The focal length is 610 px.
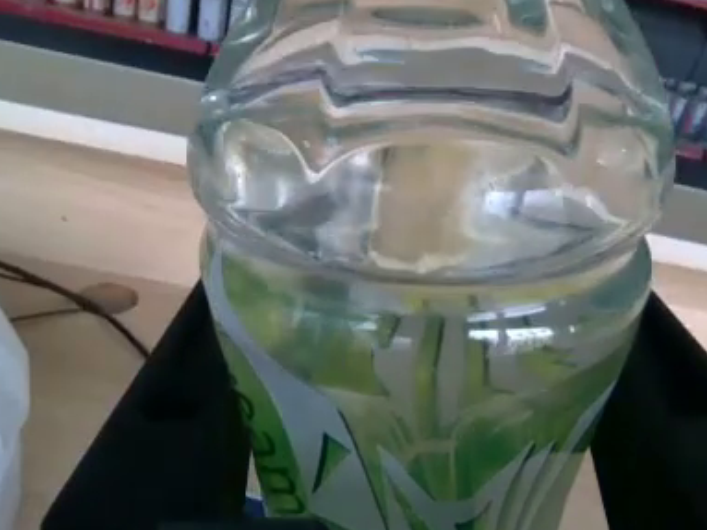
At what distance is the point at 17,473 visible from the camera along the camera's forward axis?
312 mm

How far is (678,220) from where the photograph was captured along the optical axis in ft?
1.30

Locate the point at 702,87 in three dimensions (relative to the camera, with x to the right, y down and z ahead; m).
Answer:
(0.994, -0.506, 1.680)

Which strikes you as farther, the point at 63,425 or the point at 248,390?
the point at 63,425

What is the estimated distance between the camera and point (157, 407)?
81 mm

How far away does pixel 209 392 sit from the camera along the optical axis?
8.3cm

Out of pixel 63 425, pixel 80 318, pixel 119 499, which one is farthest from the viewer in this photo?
pixel 80 318

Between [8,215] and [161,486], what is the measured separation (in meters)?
0.52

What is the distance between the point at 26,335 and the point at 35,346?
0.047ft

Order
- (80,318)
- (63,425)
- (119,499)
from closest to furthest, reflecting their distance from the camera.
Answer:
(119,499) → (63,425) → (80,318)

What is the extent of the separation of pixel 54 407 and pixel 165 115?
0.20 meters

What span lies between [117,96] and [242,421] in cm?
34.6

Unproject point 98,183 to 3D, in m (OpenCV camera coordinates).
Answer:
(-0.207, -0.066, 0.493)

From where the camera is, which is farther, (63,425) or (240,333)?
(63,425)

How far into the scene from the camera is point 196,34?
1.71 m

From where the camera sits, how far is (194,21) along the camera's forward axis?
1694mm

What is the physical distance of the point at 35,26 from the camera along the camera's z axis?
1.65m

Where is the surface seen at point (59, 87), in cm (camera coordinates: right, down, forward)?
(-18.2, -11.0, 37.6)

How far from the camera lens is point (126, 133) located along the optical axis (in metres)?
0.35

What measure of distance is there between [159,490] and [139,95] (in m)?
0.37

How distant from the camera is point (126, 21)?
1.64 metres
